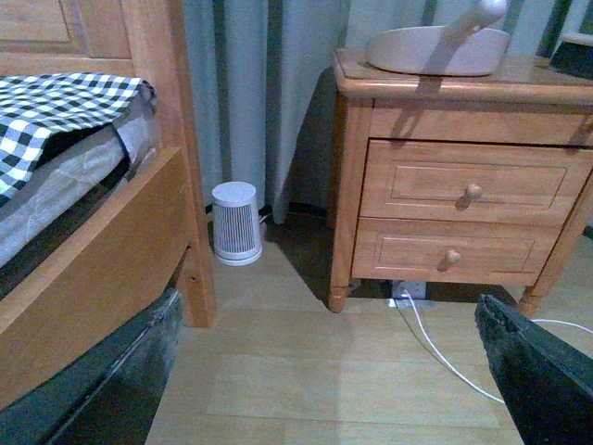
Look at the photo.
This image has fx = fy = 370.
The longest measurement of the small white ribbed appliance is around 23 cm.
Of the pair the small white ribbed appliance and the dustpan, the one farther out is the small white ribbed appliance.
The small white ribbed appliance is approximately 12 cm in width.
